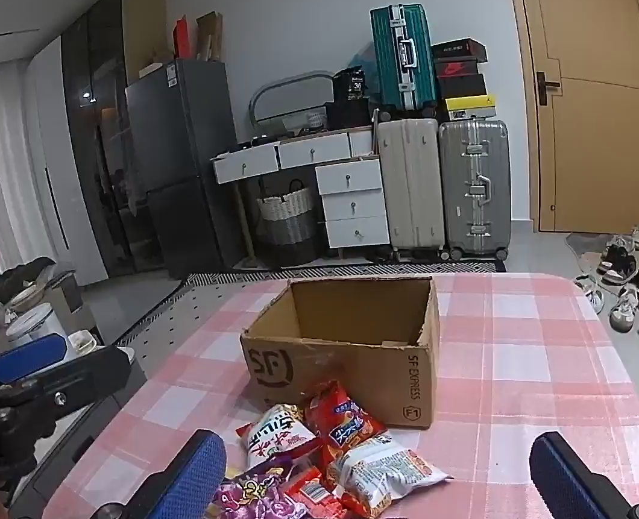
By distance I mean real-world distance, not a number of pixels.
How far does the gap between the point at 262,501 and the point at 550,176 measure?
2528mm

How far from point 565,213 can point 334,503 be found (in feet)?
8.373

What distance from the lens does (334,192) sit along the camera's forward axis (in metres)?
2.087

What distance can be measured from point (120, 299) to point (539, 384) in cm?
281.7

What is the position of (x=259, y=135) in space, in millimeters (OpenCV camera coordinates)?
(-432, -871, 2465)

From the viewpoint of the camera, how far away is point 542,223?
220.3 cm

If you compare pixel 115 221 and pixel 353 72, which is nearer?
pixel 353 72

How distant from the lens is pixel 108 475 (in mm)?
358

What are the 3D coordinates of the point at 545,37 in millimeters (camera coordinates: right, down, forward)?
(1342, -1556, 1772)

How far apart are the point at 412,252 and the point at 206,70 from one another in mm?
1842

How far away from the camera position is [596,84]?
175.0 centimetres

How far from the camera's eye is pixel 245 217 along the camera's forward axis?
2.362m

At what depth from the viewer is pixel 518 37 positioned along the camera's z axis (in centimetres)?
183.9

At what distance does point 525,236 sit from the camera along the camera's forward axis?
2.189m

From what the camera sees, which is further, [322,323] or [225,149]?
[225,149]

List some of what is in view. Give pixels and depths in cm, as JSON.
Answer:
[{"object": "cardboard box", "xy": [343, 356], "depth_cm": 34.7}]

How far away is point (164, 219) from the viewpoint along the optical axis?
2415 mm

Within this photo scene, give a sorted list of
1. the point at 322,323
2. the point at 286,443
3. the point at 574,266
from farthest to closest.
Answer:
the point at 574,266
the point at 322,323
the point at 286,443
